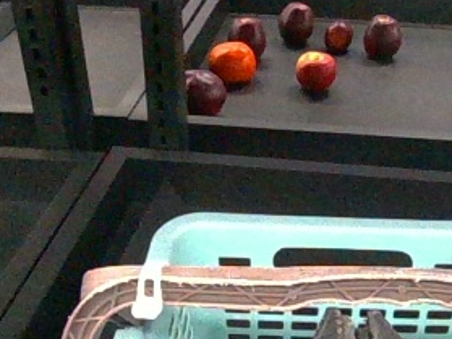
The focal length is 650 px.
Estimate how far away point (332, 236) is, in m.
0.49
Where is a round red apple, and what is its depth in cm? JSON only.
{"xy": [316, 68], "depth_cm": 119.4}
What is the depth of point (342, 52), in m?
1.39
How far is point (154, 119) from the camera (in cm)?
83.1
